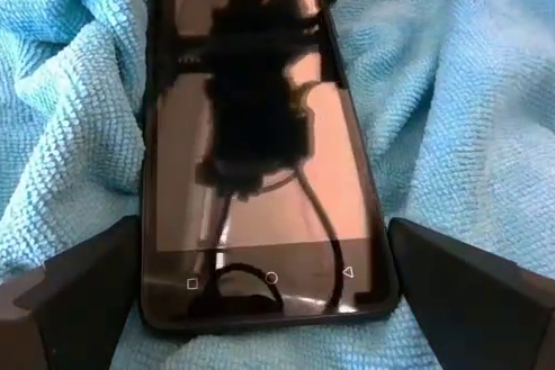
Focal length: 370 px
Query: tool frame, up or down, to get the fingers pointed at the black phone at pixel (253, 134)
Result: In the end effector's frame, pointing straight at the black phone at pixel (253, 134) requires the gripper to move up.
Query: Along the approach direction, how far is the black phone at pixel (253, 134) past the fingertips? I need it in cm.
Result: For the fingertips to be even with the black phone at pixel (253, 134), the arm must advance 1.5 cm.
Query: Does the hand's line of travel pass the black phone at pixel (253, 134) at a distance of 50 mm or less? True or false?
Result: true
